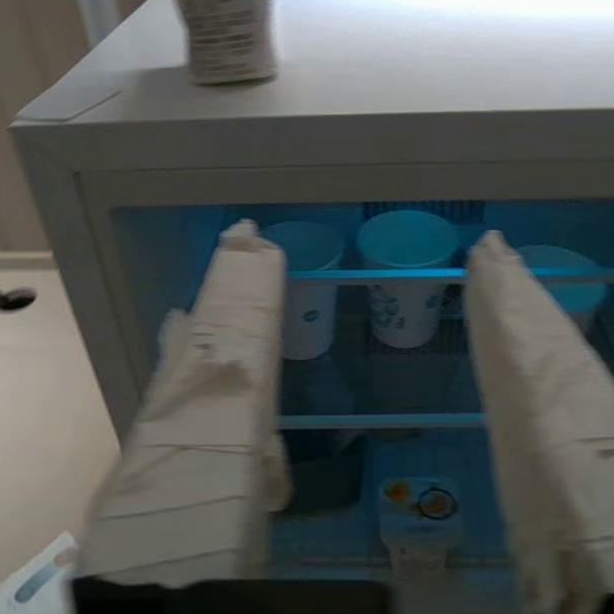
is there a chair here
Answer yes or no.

no

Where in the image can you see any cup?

(x=419, y=526)

